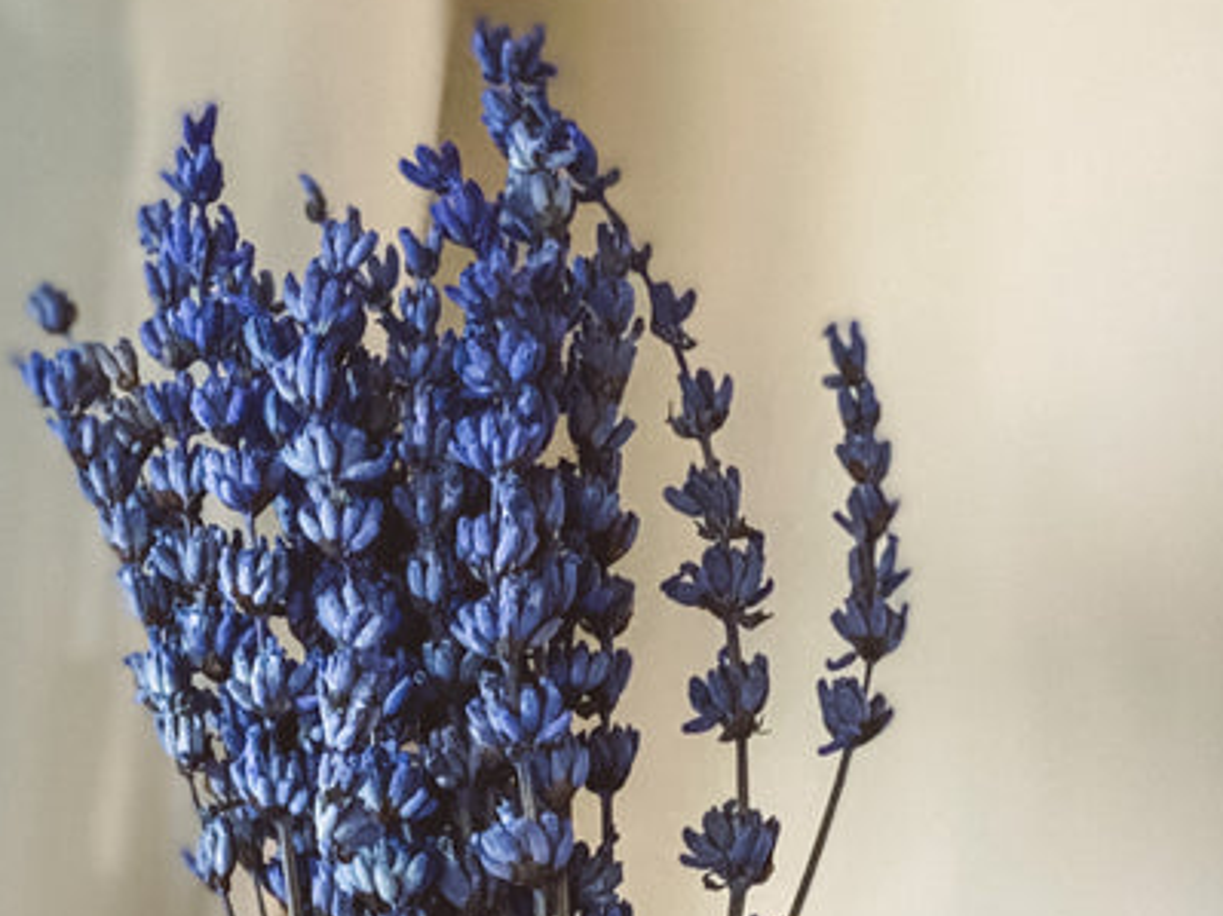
Based on the photo, the length of the cobalt blue flower @ (865, 556) is estimated at 6.1 cm.
The camera depth at the cobalt blue flower @ (865, 556) is 44.0 cm.
Along the camera's viewing axis, the lavender bouquet @ (452, 724) is 42.1 cm out.
